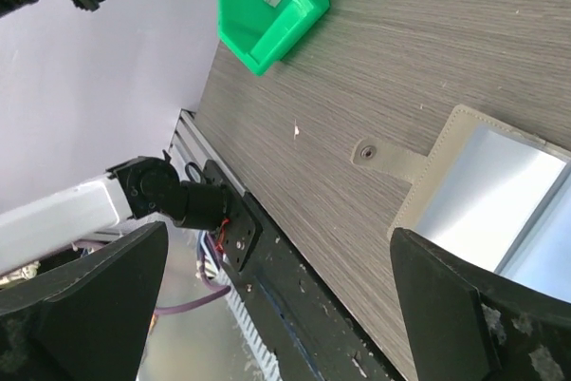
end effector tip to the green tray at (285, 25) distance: 0.338 m
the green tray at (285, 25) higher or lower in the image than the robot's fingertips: higher
